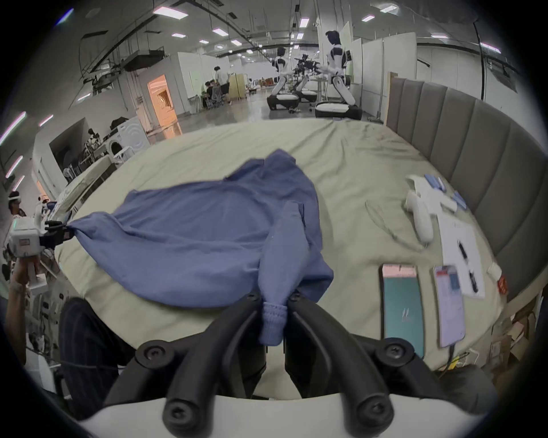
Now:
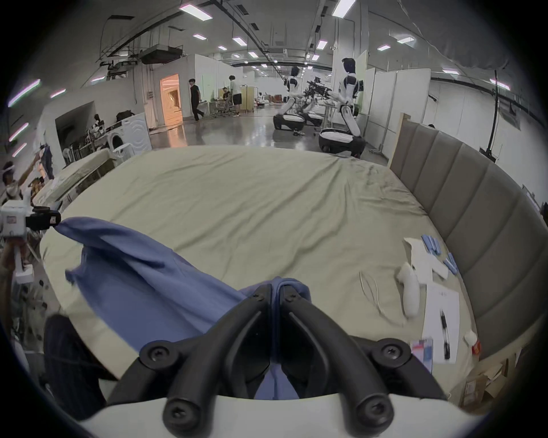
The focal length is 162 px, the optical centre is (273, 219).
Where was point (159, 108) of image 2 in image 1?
[151, 111]
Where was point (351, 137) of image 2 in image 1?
[346, 106]
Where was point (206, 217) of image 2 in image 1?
[211, 178]
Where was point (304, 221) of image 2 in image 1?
[304, 167]
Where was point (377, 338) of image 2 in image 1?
[396, 262]
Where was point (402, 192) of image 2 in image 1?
[400, 142]
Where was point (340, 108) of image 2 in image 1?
[332, 79]
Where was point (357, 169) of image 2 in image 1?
[353, 127]
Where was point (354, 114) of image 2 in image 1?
[347, 84]
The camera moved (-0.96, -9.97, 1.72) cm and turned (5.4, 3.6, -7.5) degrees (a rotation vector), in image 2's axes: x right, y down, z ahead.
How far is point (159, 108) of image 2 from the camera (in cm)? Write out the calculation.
In image 1: (151, 111)
Lens distortion: too large to triangulate
Estimated depth: about 505.5 cm
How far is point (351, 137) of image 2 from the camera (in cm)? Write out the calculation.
In image 1: (346, 106)
Lens distortion: too large to triangulate
Estimated depth: about 202.9 cm
